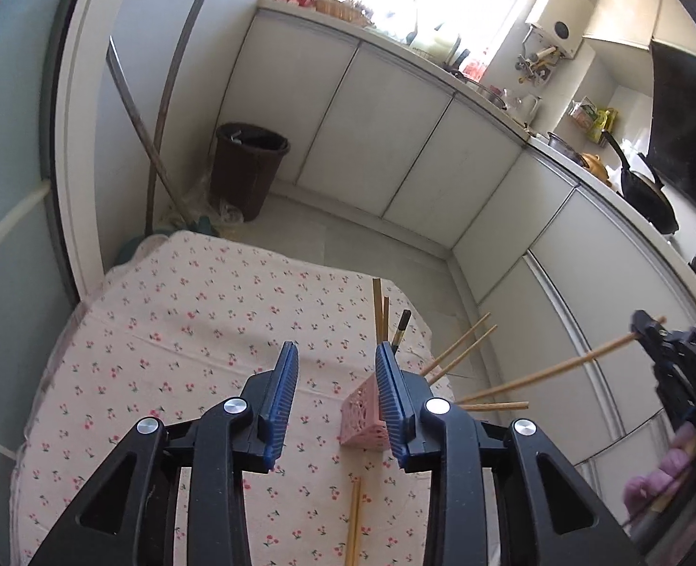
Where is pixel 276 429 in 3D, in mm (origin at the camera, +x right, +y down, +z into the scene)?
(-20, 43, 76)

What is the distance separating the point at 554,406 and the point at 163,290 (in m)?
0.97

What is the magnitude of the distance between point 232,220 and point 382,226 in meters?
0.69

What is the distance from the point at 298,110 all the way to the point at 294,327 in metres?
0.87

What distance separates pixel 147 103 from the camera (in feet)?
1.43

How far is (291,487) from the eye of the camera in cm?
27.6

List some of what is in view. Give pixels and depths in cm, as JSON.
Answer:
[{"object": "cherry-print tablecloth", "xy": [187, 340], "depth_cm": 34.8}, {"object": "brown waste bin", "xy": [248, 167], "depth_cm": 81.8}, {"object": "pink perforated holder", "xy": [364, 418], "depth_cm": 31.2}]

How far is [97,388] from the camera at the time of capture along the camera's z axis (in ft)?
0.78

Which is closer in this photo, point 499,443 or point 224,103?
point 499,443

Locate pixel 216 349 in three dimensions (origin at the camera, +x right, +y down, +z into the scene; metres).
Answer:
(-0.175, 0.089, 0.361)

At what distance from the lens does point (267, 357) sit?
1.268ft

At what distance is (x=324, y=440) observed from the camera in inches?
13.33

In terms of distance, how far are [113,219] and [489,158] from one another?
4.349 feet

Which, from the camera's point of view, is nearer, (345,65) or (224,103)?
(345,65)

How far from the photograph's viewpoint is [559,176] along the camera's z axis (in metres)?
0.82

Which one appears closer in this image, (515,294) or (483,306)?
(515,294)

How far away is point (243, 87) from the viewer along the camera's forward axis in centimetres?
86.4

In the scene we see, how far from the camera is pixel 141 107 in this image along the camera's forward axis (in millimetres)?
419
